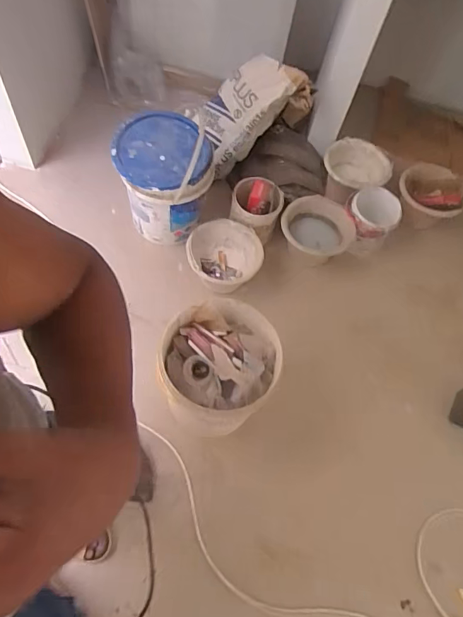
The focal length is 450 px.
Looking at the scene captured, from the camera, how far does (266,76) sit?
4.726 feet

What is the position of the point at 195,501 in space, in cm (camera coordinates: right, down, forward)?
(-10.0, 54.2, 126.6)

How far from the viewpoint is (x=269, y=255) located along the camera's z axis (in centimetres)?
157.5

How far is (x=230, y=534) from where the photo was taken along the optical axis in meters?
1.244

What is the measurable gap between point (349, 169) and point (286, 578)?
4.569 feet

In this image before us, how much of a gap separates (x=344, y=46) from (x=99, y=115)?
0.884 meters

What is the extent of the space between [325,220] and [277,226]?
17.1 cm

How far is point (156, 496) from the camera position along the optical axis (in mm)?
1260

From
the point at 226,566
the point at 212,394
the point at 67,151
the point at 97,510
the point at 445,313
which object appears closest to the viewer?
the point at 97,510

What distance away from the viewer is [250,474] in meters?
1.316

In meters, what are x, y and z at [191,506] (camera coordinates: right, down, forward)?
(-0.112, 0.551, 1.258)

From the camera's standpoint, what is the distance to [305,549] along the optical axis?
1253 mm

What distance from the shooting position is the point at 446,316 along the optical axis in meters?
1.795

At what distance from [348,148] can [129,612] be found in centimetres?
163.8

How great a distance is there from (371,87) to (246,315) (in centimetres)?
138.6

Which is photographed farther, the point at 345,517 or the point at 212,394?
the point at 345,517

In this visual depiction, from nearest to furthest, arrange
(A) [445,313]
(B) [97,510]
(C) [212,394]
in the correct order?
(B) [97,510], (C) [212,394], (A) [445,313]

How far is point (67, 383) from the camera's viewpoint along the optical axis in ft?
1.214

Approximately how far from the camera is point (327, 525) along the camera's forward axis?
4.314 ft

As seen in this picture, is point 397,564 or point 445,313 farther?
point 445,313

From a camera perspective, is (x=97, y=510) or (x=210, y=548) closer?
(x=97, y=510)

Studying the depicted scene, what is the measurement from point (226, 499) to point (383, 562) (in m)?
0.479

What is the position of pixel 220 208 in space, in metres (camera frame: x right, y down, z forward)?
(-0.041, -0.370, 1.672)
